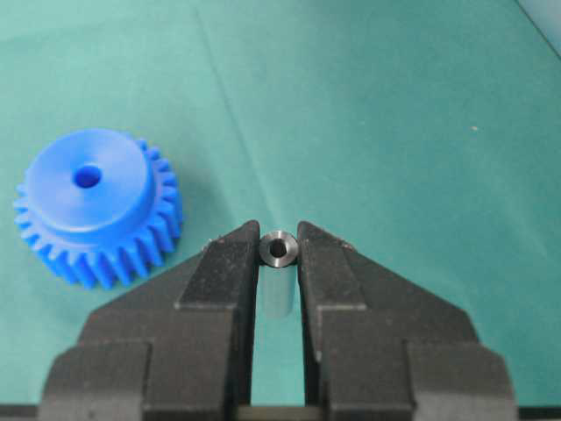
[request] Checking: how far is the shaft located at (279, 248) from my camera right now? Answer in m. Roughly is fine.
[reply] Maybe 0.15 m.
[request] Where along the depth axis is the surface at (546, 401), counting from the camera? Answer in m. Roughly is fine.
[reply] 0.26 m from the camera.
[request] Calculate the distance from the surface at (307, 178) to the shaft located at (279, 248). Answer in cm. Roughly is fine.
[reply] About 18 cm apart.
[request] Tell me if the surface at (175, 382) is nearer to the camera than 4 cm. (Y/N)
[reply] N
